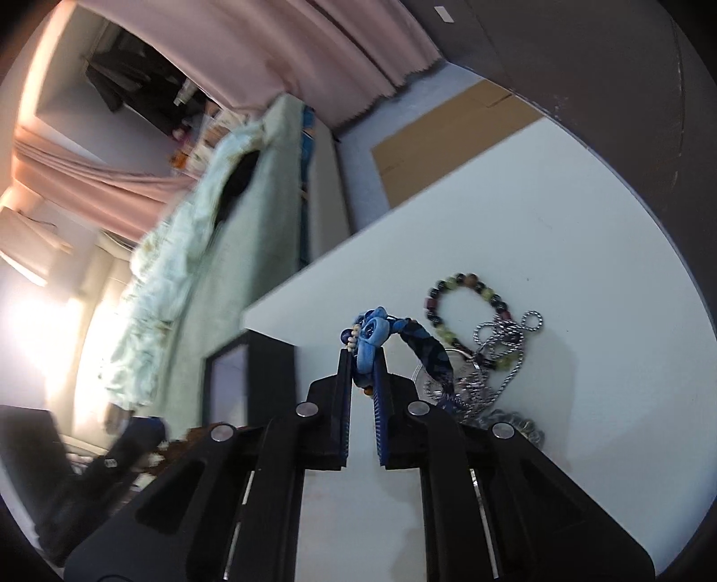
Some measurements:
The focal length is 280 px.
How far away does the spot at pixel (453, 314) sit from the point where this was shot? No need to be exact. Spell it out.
seven inches
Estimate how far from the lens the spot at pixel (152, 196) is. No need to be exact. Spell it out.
sixty inches
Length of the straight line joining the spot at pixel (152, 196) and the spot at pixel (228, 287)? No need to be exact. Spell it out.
seventy-one inches
